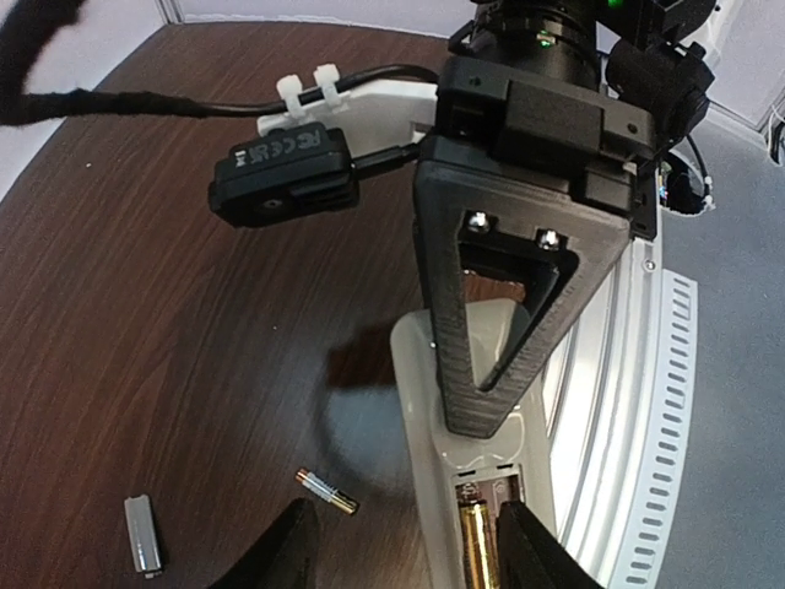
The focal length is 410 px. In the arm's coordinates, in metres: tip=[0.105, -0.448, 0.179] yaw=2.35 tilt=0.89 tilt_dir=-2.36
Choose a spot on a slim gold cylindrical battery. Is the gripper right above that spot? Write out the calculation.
Slim gold cylindrical battery: pixel (481, 558)
Going straight down, the gripper lands at: (409, 507)
Offset right in the picture ≈ 0.025 m
Offset up in the picture ≈ -0.018 m
Picture right, in the arm's axes = (cos(yaw), sin(yaw)) = (cos(2.35), sin(2.35)) = (-0.703, 0.711)
Picture up, in the arm's axes = (-sin(yaw), cos(yaw)) = (-0.711, -0.703)
Move = offset right × picture right + offset up × picture up = 0.025 × (-0.703, 0.711) + (-0.018) × (-0.711, -0.703) = (-0.005, 0.030) m
Target = tip + move = (0.105, -0.448) + (-0.005, 0.030) = (0.100, -0.418) m
Distance to move = √((-0.005)² + 0.030²) = 0.030 m
Lined up (within 0.02 m)? 0.030 ≥ 0.02, so no
